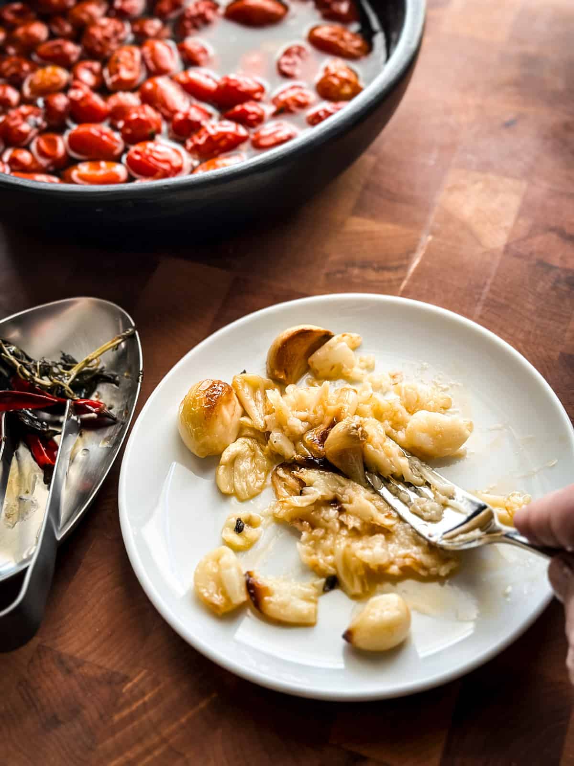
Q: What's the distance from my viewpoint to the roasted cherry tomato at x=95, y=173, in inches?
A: 21.9 inches
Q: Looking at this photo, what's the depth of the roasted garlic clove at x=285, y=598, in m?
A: 0.432 metres
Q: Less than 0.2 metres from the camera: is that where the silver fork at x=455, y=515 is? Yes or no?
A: No
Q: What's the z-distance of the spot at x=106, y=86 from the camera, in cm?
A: 61.2 centimetres
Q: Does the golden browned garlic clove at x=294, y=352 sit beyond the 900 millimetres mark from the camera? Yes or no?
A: No
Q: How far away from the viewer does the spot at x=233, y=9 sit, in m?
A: 0.630 metres
